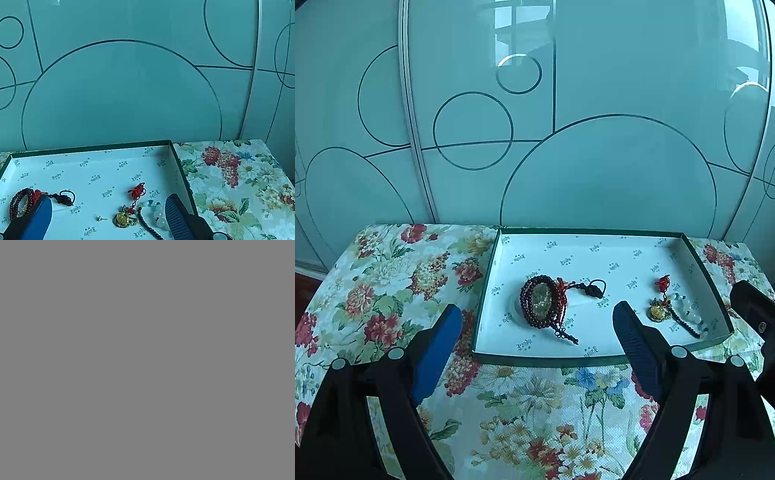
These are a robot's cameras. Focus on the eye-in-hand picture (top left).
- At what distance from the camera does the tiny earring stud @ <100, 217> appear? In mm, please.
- 268 millimeters
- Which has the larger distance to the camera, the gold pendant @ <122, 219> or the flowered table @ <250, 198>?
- the flowered table
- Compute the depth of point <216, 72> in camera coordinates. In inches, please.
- 16 inches
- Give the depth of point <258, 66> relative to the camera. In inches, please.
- 18 inches
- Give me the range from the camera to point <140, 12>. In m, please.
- 0.34 meters
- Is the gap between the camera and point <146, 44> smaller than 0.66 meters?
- yep
